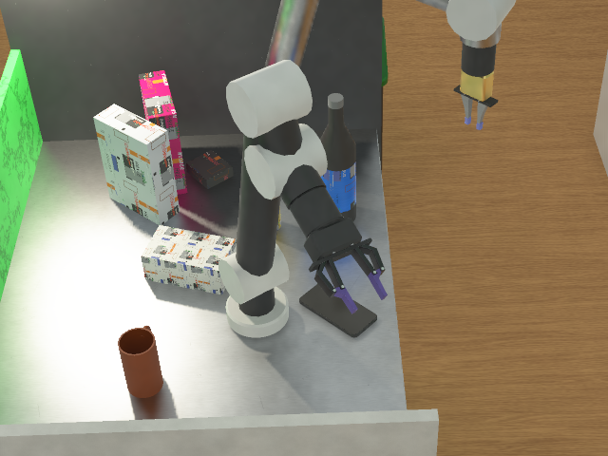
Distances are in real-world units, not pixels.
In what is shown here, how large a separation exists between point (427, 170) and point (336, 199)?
5.383 feet

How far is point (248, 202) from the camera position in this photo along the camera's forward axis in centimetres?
182.3

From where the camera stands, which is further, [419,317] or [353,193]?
[419,317]

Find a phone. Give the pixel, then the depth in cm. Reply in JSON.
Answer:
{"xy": [338, 312], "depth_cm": 209.6}

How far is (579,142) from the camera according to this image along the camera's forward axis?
3.92 m

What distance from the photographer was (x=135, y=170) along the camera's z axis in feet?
7.39

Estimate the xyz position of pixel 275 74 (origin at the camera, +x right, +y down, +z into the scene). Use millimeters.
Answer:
(-43, -228, 1638)

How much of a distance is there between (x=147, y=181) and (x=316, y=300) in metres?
0.43

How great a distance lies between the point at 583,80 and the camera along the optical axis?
419.9 centimetres

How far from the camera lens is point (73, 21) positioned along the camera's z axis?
2335mm

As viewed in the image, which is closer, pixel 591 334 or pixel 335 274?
pixel 335 274

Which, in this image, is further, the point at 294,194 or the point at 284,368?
the point at 284,368

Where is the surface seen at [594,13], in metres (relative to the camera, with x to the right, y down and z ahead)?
(1.199, -0.885, 4.549)

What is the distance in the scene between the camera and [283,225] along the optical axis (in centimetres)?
229.8

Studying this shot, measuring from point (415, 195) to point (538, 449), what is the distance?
1.09 meters

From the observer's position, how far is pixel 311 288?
2158mm

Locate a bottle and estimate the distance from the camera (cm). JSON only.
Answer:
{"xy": [340, 159], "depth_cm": 216.8}

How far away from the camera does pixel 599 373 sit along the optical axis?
312.6cm

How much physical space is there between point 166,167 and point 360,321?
518 mm
